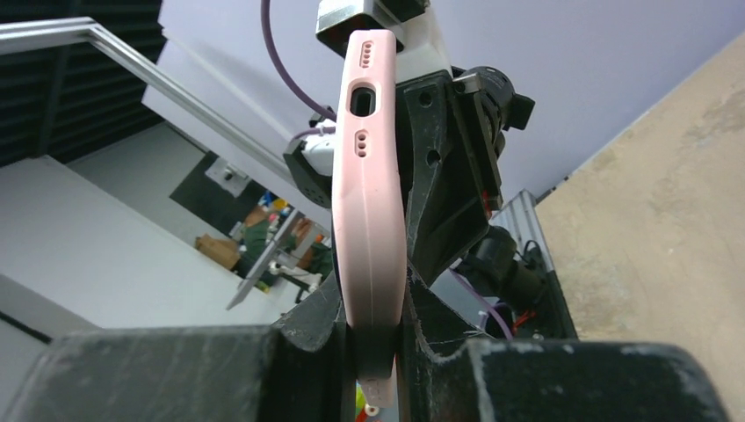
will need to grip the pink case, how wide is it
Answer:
The estimated width of the pink case is 1.3 centimetres.
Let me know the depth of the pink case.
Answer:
The distance from the camera to the pink case is 7.4 centimetres.
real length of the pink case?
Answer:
Judging from the image, the pink case is about 7.8 centimetres long.
